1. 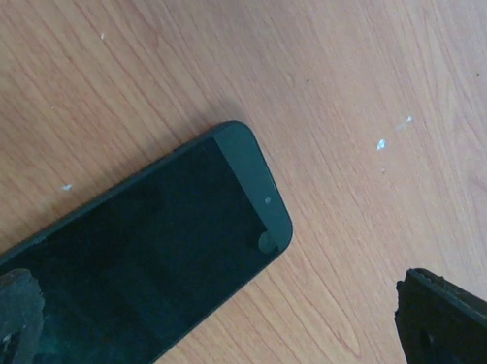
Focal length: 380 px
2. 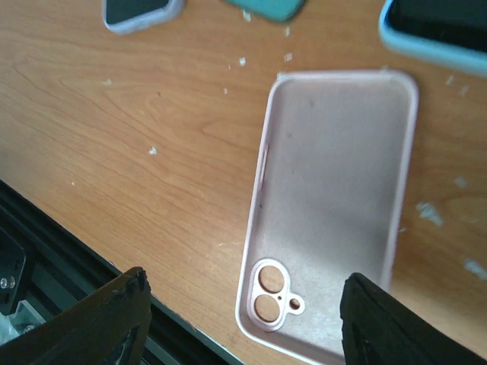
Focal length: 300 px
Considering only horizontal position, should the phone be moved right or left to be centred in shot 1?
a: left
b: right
b
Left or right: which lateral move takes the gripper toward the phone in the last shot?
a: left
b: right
a
